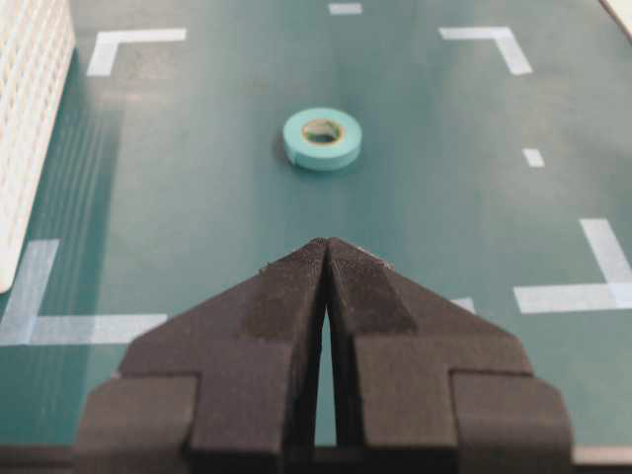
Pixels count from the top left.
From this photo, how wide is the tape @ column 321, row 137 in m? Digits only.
0.052

